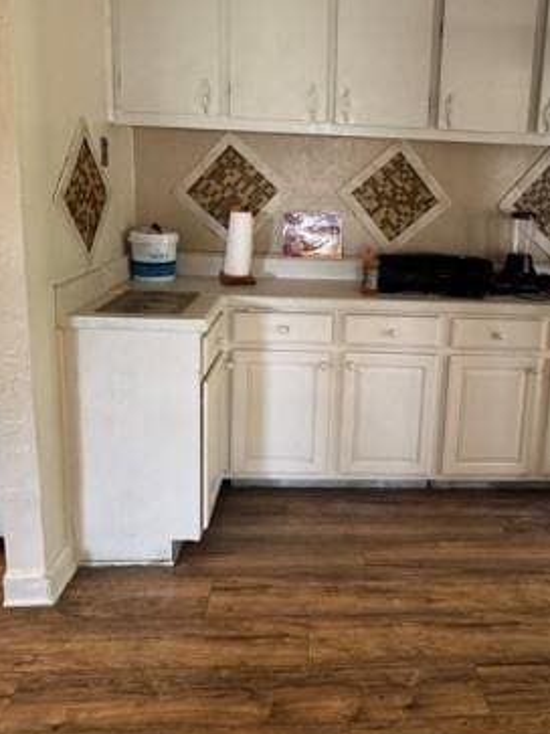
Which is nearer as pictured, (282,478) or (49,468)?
(49,468)

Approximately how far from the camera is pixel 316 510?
9.37ft

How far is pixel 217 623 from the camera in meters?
2.23

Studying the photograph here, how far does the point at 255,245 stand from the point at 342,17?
1.15m

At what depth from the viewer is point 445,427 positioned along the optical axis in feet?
9.24

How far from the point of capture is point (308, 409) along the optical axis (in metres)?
2.85

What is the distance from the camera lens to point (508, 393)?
275cm

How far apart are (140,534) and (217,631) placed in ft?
1.68

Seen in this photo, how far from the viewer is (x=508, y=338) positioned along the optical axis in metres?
2.66

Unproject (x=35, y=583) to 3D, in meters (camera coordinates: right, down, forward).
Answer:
(-0.76, 0.68, 2.36)

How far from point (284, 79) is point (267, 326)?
108 cm

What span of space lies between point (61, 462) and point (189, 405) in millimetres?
487

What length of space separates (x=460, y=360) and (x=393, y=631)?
1.13m

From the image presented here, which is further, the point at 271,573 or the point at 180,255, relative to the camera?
the point at 180,255

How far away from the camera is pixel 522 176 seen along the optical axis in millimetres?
2918

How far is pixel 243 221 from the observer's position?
280 cm

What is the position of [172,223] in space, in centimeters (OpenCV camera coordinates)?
(-49, -74, 316)

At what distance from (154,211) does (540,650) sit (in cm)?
246

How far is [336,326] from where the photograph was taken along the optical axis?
107 inches

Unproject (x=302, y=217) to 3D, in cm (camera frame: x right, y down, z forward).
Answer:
(15, -77, 308)

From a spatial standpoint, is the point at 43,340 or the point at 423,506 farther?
the point at 423,506
